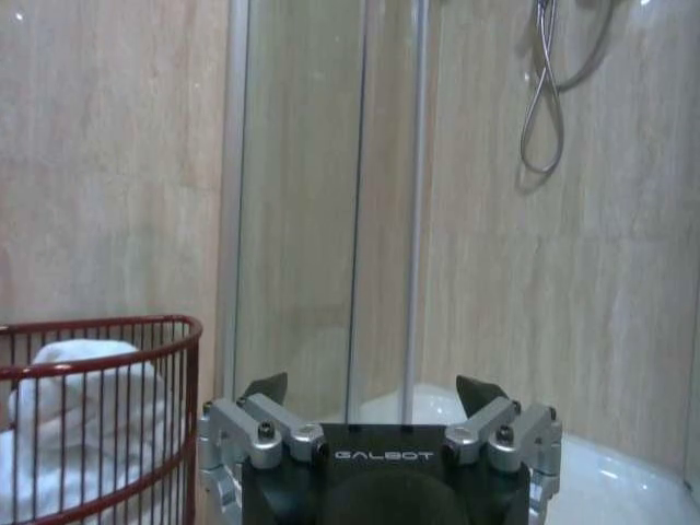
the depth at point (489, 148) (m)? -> Around 1.224 meters.
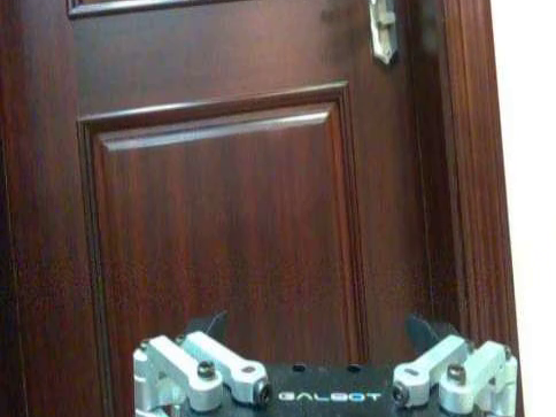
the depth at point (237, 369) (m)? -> Around 0.143 meters.
